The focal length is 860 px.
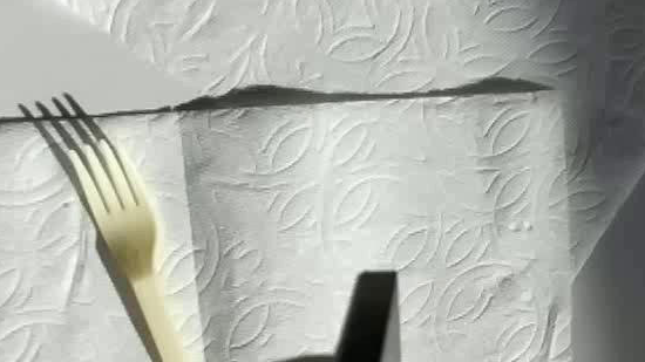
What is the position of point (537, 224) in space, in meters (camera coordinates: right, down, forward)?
(0.106, 0.021, 0.413)

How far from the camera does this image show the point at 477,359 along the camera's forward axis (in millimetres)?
421

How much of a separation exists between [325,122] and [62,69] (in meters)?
0.114

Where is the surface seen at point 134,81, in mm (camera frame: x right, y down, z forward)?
(-81, -44, 400)

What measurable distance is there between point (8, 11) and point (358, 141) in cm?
15.7

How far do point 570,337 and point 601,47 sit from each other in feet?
0.483

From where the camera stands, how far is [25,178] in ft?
1.318

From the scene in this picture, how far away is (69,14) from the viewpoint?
15.57 inches

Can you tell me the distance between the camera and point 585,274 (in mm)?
419

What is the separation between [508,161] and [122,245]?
0.181 m

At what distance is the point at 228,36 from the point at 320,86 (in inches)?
1.80

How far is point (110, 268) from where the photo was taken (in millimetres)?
410

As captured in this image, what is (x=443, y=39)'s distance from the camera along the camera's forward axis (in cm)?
40.2

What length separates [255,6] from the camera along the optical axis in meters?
0.397

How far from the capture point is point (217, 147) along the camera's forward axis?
0.402 meters

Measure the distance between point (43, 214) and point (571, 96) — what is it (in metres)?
0.247

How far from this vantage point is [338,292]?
16.23 inches

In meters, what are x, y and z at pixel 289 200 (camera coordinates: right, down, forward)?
(-0.014, 0.009, 0.406)
